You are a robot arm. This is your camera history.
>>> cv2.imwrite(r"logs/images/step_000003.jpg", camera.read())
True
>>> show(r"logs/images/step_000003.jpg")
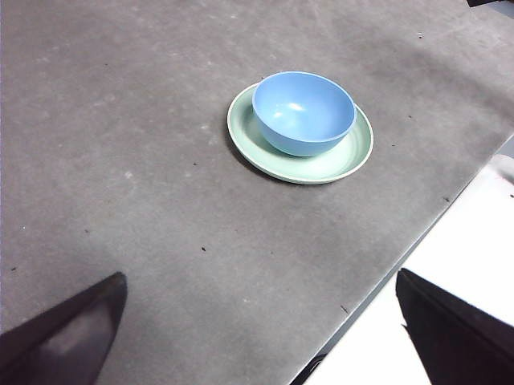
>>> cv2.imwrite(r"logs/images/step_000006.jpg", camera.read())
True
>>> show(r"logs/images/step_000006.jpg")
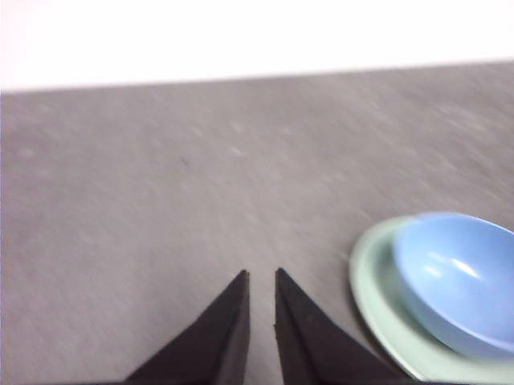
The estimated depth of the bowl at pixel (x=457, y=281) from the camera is 35.2 cm.
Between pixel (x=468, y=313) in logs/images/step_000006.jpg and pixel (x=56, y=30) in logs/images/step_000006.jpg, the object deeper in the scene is pixel (x=56, y=30) in logs/images/step_000006.jpg.
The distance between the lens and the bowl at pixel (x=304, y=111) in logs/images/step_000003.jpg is 52.8 cm.
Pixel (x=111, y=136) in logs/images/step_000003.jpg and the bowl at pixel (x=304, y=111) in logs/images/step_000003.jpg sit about 26.4 cm from each other.
